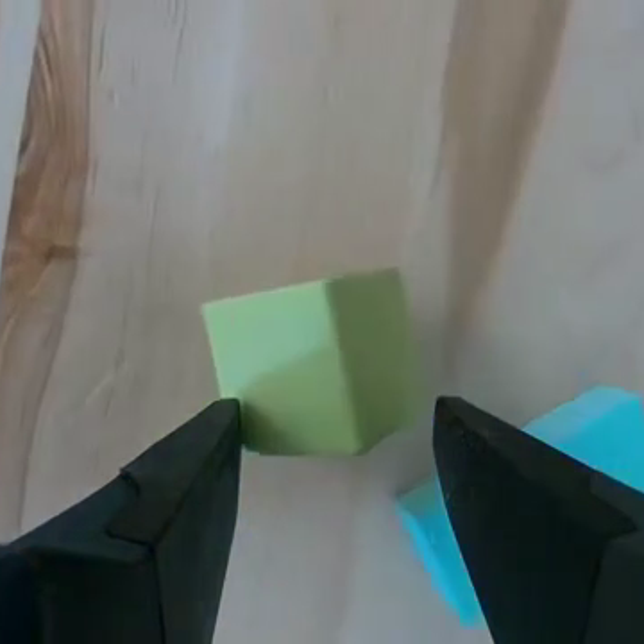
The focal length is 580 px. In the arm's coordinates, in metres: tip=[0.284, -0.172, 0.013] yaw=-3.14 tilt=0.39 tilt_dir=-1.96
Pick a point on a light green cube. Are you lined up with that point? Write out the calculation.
Light green cube: at (315, 358)
Spot straight below the gripper: (345, 428)
Error right in the image ≈ -0.007 m
Error up in the image ≈ 0.013 m
Image right, in the arm's axes = (cos(yaw), sin(yaw)) = (cos(-3.14), sin(-3.14)) = (-1.000, -0.002)
Image up, in the arm's axes = (-sin(yaw), cos(yaw)) = (0.002, -1.000)
Move = error right * image right + error up * image up = -0.007 * (-1.000, -0.002) + 0.013 * (0.002, -1.000) = (0.007, -0.013) m
New position = tip + move = (0.284, -0.172) + (0.007, -0.013) = (0.291, -0.185) m
Length of the move = sqrt(0.007^2 + (-0.013)^2) = 0.015 m
Lined up (within 0.02 m)? 0.015 < 0.02, so yes
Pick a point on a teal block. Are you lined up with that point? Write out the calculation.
Teal block: at (614, 442)
Spot straight below the gripper: (345, 428)
Error right in the image ≈ 0.067 m
Error up in the image ≈ -0.008 m
Image right, in the arm's axes = (cos(yaw), sin(yaw)) = (cos(-3.14), sin(-3.14)) = (-1.000, -0.002)
Image up, in the arm's axes = (-sin(yaw), cos(yaw)) = (0.002, -1.000)
Move = error right * image right + error up * image up = 0.067 * (-1.000, -0.002) + (-0.008) * (0.002, -1.000) = (-0.067, 0.008) m
New position = tip + move = (0.284, -0.172) + (-0.067, 0.008) = (0.217, -0.164) m
Length of the move = sqrt((-0.067)^2 + 0.008^2) = 0.067 m
Lined up (within 0.02 m)? 0.067 >= 0.02, so no
